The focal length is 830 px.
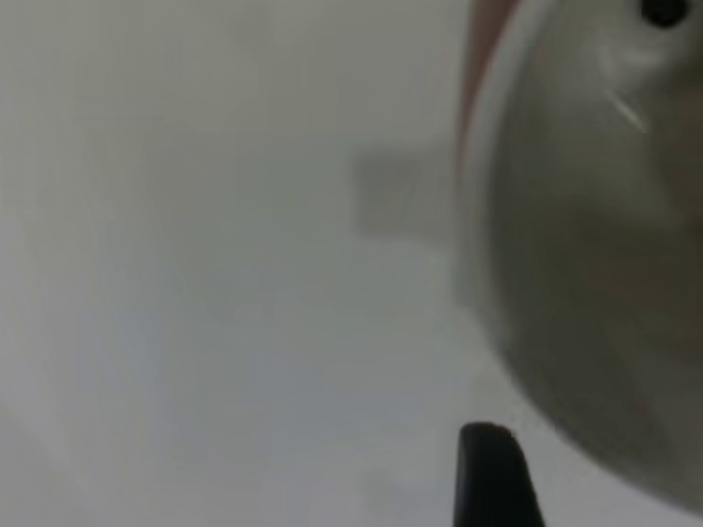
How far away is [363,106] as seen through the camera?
188 millimetres

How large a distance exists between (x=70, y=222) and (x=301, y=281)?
69 mm

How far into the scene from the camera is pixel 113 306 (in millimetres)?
249

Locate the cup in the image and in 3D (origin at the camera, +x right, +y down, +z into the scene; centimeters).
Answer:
[638,231], at (6.2, -0.7, 18.3)

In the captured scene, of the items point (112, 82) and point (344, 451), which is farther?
point (344, 451)

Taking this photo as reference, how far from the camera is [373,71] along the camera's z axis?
18.3 centimetres

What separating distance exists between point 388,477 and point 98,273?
10.7 cm

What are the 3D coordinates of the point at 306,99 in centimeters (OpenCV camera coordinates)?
(-1.0, -3.7, 19.1)

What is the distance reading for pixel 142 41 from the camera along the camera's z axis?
0.196 meters

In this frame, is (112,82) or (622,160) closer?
(622,160)

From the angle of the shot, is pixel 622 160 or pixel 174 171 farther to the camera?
pixel 174 171

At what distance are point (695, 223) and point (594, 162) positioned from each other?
25 millimetres

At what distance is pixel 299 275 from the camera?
0.723ft

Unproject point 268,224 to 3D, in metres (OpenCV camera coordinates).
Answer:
(-0.021, -0.010, 0.214)

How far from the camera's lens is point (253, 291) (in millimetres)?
229

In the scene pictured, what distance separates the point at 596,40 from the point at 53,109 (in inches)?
5.22

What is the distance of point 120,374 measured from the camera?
0.265 metres

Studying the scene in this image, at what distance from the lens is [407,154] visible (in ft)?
0.627
